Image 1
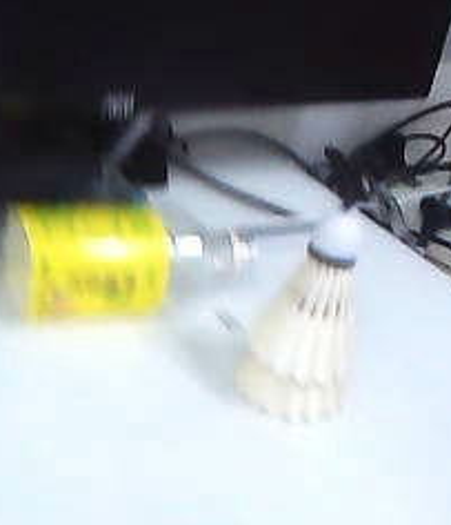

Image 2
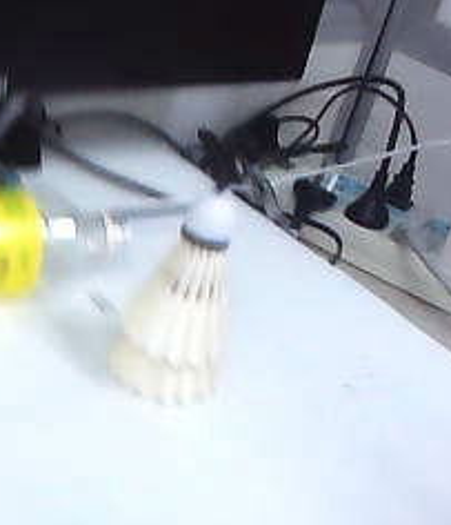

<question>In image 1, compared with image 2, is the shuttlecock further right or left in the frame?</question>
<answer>Right.</answer>
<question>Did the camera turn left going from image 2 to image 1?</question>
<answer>Yes.</answer>
